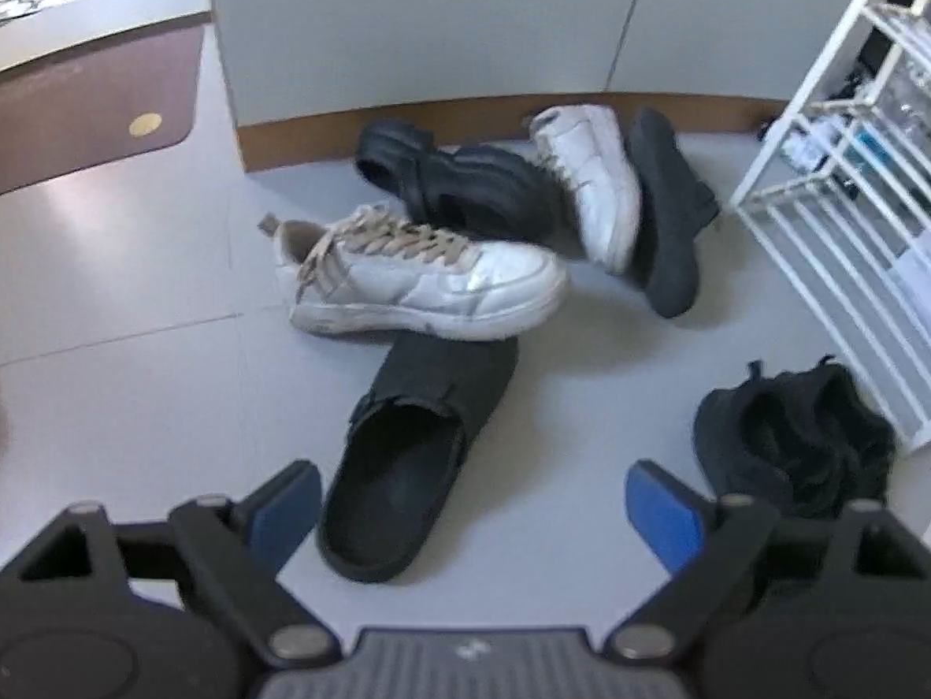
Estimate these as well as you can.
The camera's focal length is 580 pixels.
For this photo, is the white laced sneaker or the glossy black shoe at column 449, row 174 closer to the camera?
The white laced sneaker
For this photo, is the dark shoe at column 666, row 217 or the black slip-on clog closer to the camera?
The black slip-on clog
How wide is the black slip-on clog, so I know how far to open the claw? A rough figure will do.
Around 10 cm
Longest side of the black slip-on clog — how long? A rough figure will do.
Around 24 cm
